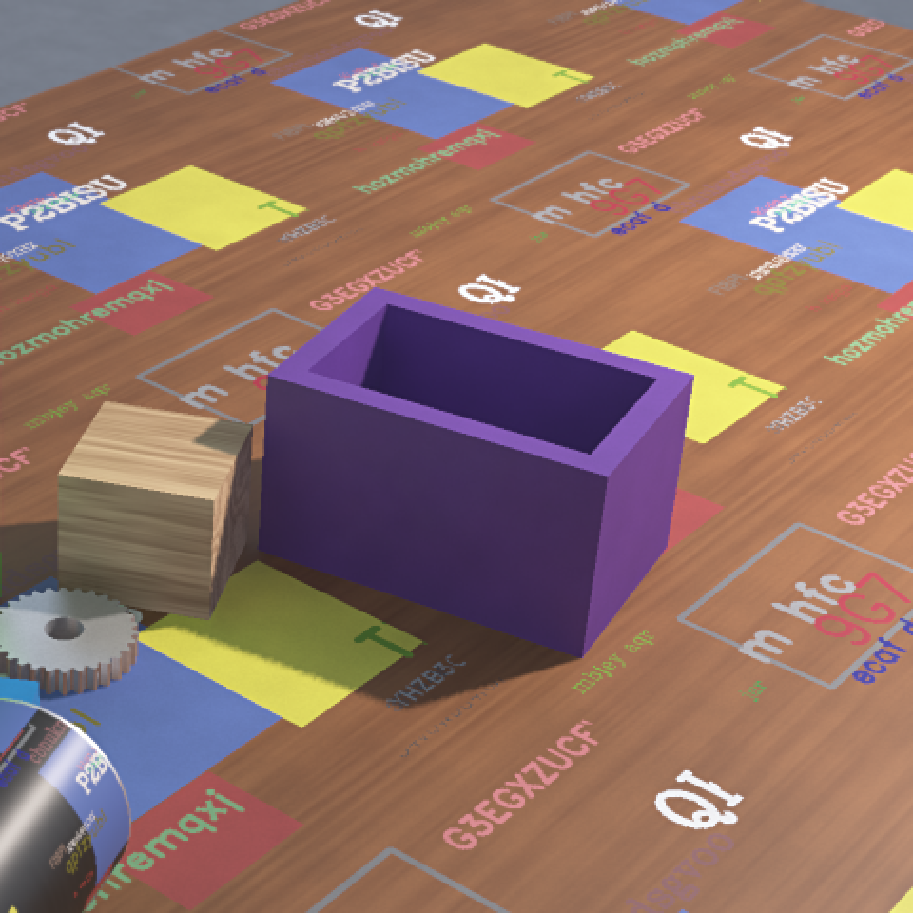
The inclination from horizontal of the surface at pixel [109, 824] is 75 deg.
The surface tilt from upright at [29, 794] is 60 deg.
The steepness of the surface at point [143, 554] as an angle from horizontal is 90 deg.
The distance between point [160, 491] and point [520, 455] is 9.9 centimeters.
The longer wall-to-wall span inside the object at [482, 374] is 8.7 centimeters.
